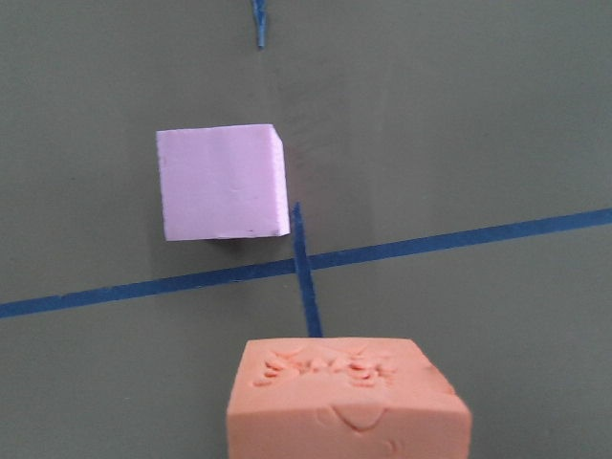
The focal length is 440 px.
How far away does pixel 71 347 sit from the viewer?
0.994 feet

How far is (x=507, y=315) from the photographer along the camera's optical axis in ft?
0.96

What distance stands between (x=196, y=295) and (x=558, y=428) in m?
0.26

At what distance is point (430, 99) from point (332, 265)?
127 millimetres

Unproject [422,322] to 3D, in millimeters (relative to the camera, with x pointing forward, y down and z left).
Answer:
(294, 61, -77)

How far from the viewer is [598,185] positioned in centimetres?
28.9

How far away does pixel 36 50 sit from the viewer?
0.30 m

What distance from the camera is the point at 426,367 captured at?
0.494ft

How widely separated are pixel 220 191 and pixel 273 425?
0.14m

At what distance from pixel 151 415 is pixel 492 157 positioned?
0.29 m

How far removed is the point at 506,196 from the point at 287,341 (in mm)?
196

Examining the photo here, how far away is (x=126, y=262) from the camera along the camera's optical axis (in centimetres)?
30.1

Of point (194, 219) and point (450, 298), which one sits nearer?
point (194, 219)

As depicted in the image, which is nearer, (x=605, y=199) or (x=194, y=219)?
(x=194, y=219)

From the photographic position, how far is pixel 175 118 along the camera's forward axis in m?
0.30

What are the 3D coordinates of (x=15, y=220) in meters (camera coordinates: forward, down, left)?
(0.303, -0.008, 0.199)

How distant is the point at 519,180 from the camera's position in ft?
0.95

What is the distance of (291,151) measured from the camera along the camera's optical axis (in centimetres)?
29.6

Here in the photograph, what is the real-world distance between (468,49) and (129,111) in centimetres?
22.8

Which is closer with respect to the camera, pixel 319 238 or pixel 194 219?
pixel 194 219

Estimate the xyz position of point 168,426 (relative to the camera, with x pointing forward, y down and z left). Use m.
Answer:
(0.302, 0.132, 0.093)
